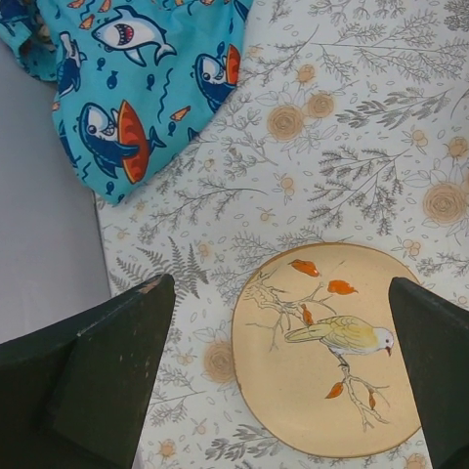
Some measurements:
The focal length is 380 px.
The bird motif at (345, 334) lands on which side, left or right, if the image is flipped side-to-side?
Left.
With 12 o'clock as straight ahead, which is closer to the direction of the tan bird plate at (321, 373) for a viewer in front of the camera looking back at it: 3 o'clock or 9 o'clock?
9 o'clock.
